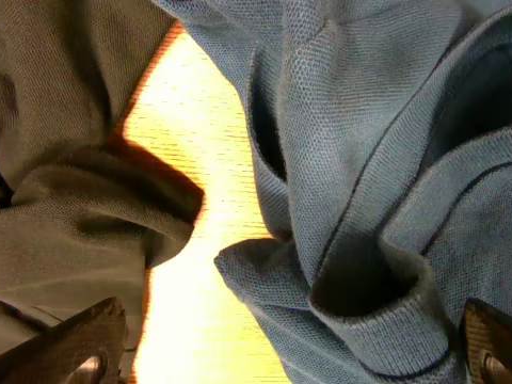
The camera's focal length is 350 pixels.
Q1. Find the gripper displacement, left-right and up-down in the camera view, that aligns it with the brownish cloth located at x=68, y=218. Measure in centimetres. Use a full sentence.
A1. Move the gripper 9.1 centimetres to the left and 0.2 centimetres up.

Q2. how far do I still have to push forward to be even with the brownish cloth
Measure in centimetres. Tell me briefly.
A2. The brownish cloth: 4.9 centimetres.

